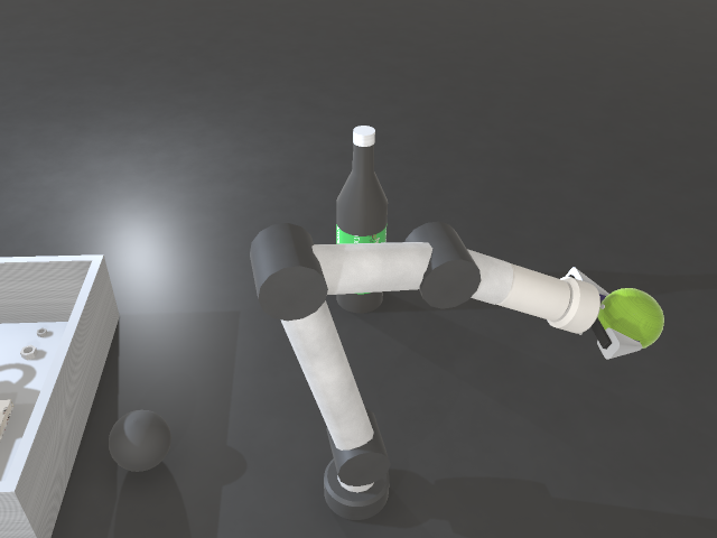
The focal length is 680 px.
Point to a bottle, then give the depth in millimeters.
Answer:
[362, 212], 975 millimeters

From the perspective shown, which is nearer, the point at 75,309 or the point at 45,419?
the point at 45,419

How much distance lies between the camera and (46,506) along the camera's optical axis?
2.510 ft

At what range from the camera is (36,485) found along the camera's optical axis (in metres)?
0.739

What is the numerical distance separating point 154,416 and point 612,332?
0.540m

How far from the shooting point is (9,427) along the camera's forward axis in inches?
35.15

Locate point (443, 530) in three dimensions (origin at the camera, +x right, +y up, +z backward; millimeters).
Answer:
(98, -304, -792)

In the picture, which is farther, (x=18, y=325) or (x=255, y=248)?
(x=18, y=325)

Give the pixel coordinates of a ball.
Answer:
(139, 441)

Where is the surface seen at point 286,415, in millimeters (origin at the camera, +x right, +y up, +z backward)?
(-98, -198, -922)

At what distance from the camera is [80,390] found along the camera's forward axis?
884mm

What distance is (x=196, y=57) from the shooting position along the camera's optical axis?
1944mm

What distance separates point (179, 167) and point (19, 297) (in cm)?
51.4

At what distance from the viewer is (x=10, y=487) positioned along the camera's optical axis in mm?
689

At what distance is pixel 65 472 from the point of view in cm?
82.6

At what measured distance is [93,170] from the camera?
1428 mm

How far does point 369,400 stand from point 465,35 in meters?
1.540

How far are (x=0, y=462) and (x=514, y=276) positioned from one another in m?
0.669

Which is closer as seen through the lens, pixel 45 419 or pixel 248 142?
pixel 45 419
